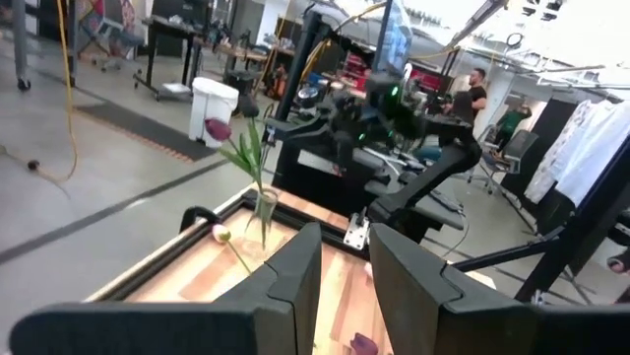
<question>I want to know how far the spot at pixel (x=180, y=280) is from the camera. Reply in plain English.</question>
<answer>Looking through the camera, the spot at pixel (x=180, y=280) is about 0.56 m away.</answer>
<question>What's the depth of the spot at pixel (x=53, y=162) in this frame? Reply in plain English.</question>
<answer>Relative to the camera, the spot at pixel (x=53, y=162) sits at a depth of 2.20 m.</answer>
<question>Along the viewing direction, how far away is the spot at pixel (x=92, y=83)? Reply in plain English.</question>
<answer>The z-distance from the camera to the spot at pixel (x=92, y=83) is 3.87 m.</answer>
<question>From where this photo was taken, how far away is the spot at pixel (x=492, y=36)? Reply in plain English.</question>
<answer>The camera is separated from the spot at pixel (x=492, y=36) by 4.75 m.</answer>
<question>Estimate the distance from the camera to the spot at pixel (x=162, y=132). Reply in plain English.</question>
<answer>Seen from the camera, the spot at pixel (x=162, y=132) lies at a depth of 3.22 m.</answer>
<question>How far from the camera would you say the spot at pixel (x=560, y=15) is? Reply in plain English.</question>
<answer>Along the camera's viewing axis, the spot at pixel (x=560, y=15) is 4.30 m out.</answer>
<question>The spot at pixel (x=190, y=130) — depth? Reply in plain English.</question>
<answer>In this image, the depth of the spot at pixel (x=190, y=130) is roughly 3.33 m.</answer>
